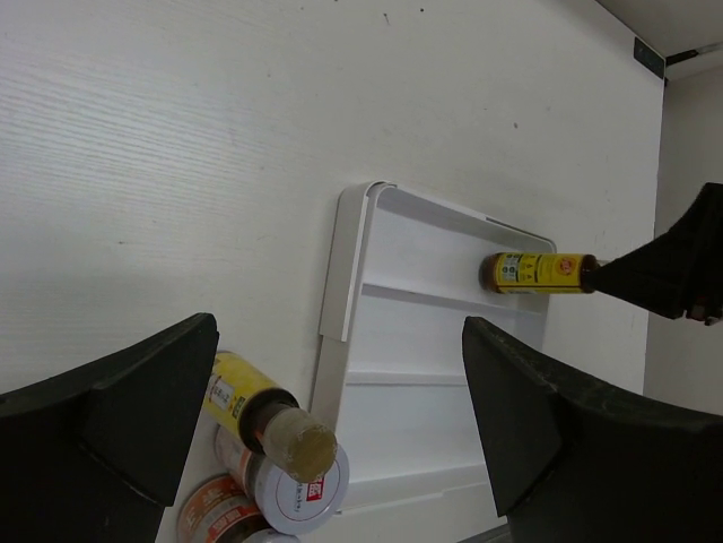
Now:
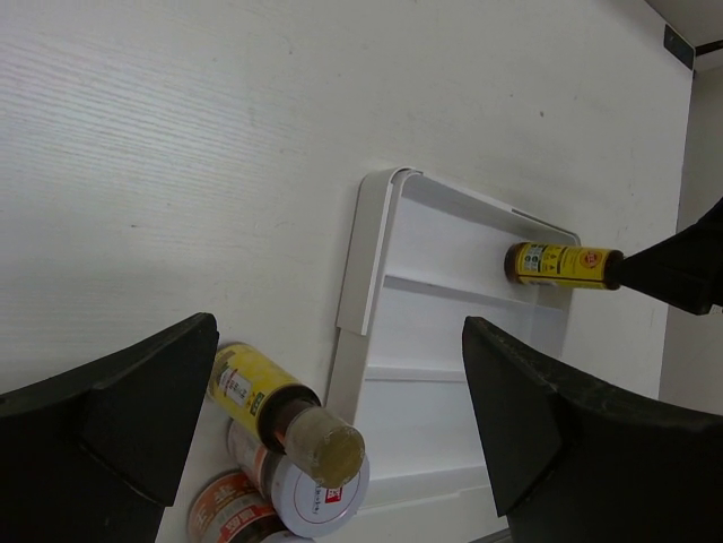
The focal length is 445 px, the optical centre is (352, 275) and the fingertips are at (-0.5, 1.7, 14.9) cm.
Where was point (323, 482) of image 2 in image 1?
[298, 477]
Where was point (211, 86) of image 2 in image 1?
[193, 109]
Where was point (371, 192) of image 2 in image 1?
[349, 205]
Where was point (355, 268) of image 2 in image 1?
[335, 278]
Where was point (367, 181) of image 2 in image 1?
[345, 195]
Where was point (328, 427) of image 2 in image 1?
[301, 425]
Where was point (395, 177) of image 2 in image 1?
[371, 190]
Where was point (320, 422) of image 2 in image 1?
[295, 421]
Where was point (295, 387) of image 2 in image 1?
[274, 390]
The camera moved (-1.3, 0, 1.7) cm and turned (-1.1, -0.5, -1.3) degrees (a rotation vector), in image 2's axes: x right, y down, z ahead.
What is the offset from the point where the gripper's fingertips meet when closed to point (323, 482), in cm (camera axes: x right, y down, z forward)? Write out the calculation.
Same point in image 1: (298, 477)
Lens distortion: small
Without the rotation = (298, 477) rotated by (1.1, 0.5, 1.3) degrees = (298, 465)
Disparity in x = 298 − 323 = -25 px
Pixels from centre = 298 − 352 = -54 px
Depth = (focal length × move right − pixels from centre × move ahead) ÷ disparity = (445 × (-1.3) − (-54) × 1.7) ÷ (-25) = (-578.5 − (-91.8)) ÷ (-25) = -486.7 ÷ (-25) = 19.5 cm
Right of the camera = (x − centre x) × depth ÷ focal length = (323 − 352) × 19.5 ÷ 445 = -1.3 cm
Down from the camera = (y − centre y) × depth ÷ focal length = (482 − 275) × 19.5 ÷ 445 = 9.1 cm
From the fingertips = (right, down, depth) − fingertips = (-1.3, 9.1, 19.5) − (-0.5, 1.7, 14.9) = (-0.8, 7.4, 4.6) cm
Between the fingers? no
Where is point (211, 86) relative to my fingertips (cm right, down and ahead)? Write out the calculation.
Same point in image 1: (193, 109)
Lens distortion: small
Without the rotation = (193, 109) rotated by (1.1, 0.5, 1.3) degrees = (200, 96)
Disparity in x = 200 − 211 = -11 px
Pixels from centre = 200 − 352 = -152 px
Depth = (focal length × move right − pixels from centre × move ahead) ÷ disparity = (445 × (-1.3) − (-152) × 1.7) ÷ (-11) = (-578.5 − (-258.4)) ÷ (-11) = -320.1 ÷ (-11) = 29.1 cm
Right of the camera ≈ -9.3 cm
Down from the camera ≈ -12.5 cm
From the fingertips = (right, down, depth) − fingertips = (-9.3, -12.5, 29.1) − (-0.5, 1.7, 14.9) = (-8.8, -14.2, 14.2) cm
Between the fingers? no
